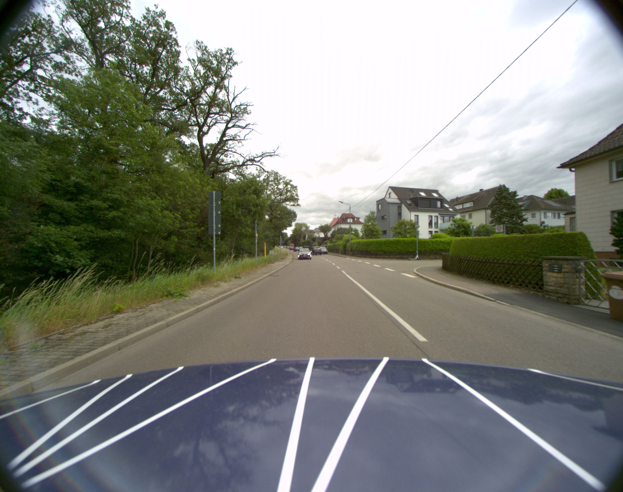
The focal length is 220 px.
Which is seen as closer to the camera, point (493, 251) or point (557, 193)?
point (493, 251)

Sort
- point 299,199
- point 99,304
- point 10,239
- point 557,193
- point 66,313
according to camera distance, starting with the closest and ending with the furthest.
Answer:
point 66,313 → point 99,304 → point 10,239 → point 299,199 → point 557,193

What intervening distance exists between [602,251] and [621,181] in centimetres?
382

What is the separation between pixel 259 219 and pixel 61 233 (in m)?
14.0

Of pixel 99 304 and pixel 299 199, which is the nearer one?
pixel 99 304

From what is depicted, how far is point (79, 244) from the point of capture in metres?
9.27

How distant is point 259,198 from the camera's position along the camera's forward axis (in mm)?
22249

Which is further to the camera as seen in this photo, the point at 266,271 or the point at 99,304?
the point at 266,271

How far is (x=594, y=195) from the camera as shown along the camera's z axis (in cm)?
1263

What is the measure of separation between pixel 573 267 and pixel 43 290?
18.4 metres

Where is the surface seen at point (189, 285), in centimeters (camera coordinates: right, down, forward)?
(-446, 134, 789)

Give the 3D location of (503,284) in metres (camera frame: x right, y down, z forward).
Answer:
(6.99, 1.34, 8.03)

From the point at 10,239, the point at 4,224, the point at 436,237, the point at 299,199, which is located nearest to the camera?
the point at 10,239

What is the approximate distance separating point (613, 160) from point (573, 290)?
13.4 m

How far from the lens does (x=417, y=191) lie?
45.2 m

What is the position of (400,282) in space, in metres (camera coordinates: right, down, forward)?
(3.86, 1.51, 9.63)

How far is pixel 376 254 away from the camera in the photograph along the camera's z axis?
27757 mm

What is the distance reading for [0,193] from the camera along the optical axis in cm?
680

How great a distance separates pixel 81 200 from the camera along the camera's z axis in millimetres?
9727

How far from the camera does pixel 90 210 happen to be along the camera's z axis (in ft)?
32.1

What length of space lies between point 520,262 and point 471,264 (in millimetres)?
2628

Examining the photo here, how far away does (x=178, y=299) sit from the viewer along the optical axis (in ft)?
22.2

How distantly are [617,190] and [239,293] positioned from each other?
19873 millimetres
